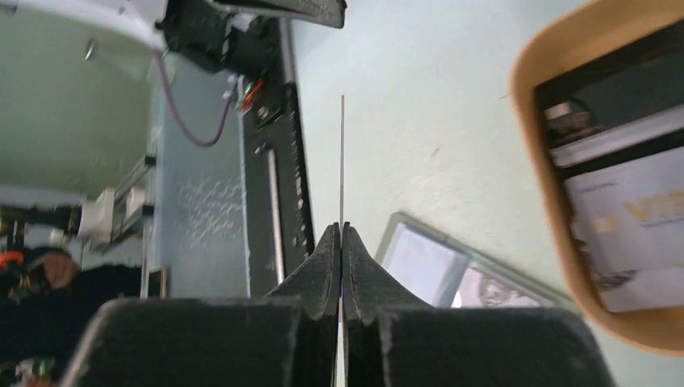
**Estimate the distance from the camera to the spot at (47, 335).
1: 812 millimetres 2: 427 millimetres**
1

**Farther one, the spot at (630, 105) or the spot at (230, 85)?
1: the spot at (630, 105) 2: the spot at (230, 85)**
2

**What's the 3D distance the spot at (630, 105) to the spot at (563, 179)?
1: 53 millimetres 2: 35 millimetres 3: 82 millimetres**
1

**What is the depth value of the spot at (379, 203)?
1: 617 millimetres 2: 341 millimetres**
2

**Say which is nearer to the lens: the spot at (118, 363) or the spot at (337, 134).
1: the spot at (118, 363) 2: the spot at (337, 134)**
1

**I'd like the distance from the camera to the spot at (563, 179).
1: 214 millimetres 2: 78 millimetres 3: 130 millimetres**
1

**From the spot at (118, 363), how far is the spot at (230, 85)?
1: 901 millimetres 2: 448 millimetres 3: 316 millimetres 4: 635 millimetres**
4

